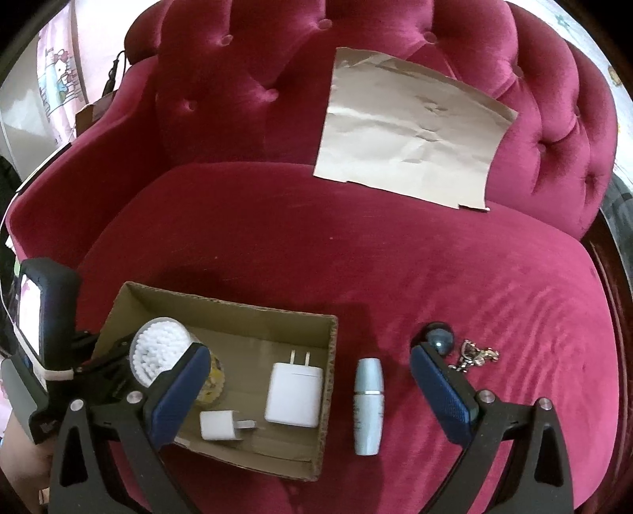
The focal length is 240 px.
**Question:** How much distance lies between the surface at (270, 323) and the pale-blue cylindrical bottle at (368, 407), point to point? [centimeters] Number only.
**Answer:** 10.8

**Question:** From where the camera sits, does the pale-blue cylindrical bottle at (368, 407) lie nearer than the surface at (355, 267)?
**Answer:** Yep.

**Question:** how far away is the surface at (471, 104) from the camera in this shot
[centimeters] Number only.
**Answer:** 24.4

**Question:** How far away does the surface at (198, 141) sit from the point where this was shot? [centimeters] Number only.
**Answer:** 42.8

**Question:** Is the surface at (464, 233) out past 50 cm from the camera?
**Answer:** Nope.

